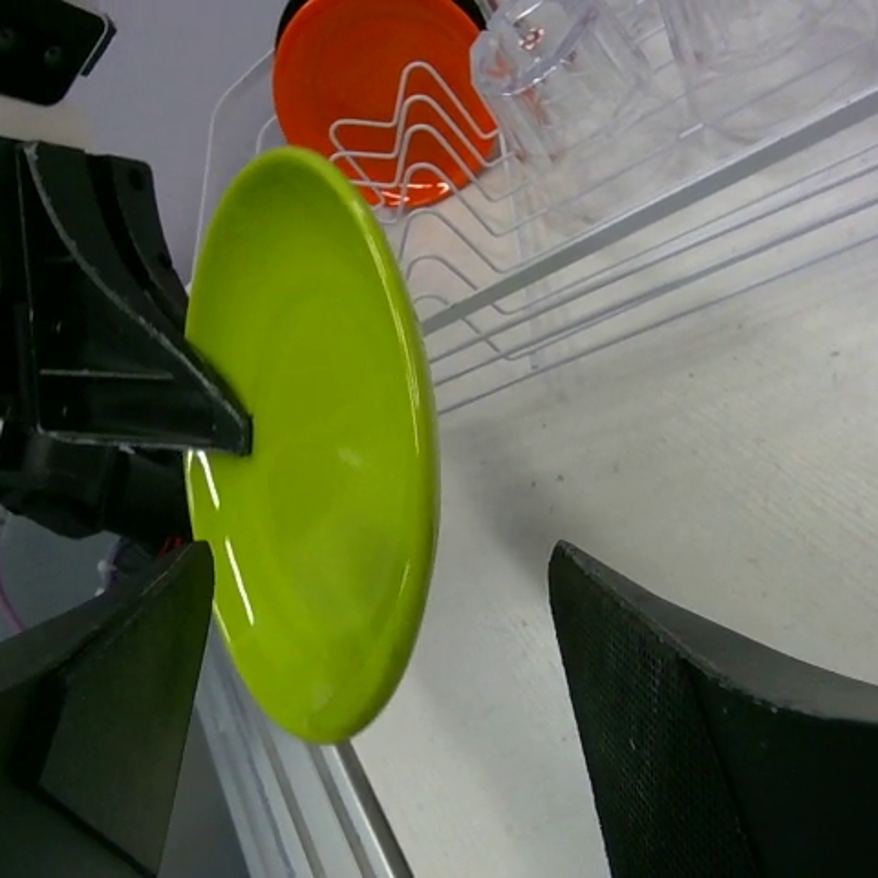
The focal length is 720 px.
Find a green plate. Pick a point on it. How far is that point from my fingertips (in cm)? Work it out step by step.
Where the fingertips would meet: at (375, 537), depth ≈ 14.9 cm
Green plate: at (317, 522), depth ≈ 20.4 cm
Forward = object depth - fingertip depth = 20.4 - 14.9 = 5.5 cm
Right of the fingertips ≈ -1.7 cm
Down from the fingertips ≈ 0.2 cm
Distance = √(forward² + right² + down²) = √(5.5² + (-1.7)² + 0.2²) = 5.8 cm
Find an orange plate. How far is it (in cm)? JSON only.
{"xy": [344, 53], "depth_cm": 44.9}
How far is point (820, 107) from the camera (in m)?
0.345
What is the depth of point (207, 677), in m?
0.488
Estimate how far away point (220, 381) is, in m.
0.233
